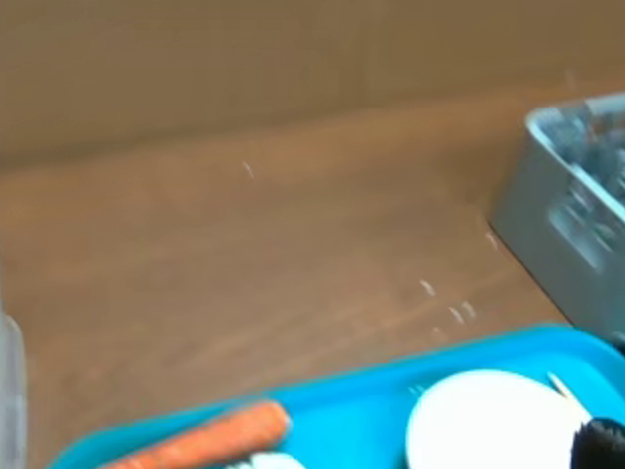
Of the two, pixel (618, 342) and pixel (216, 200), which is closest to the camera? pixel (618, 342)
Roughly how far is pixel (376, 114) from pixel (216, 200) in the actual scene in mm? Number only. 222
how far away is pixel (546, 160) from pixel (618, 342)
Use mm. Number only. 144
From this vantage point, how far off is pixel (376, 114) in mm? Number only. 715
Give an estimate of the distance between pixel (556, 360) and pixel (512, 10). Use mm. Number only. 396
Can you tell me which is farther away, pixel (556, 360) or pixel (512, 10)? pixel (512, 10)
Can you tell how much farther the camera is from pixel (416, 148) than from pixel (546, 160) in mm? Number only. 155
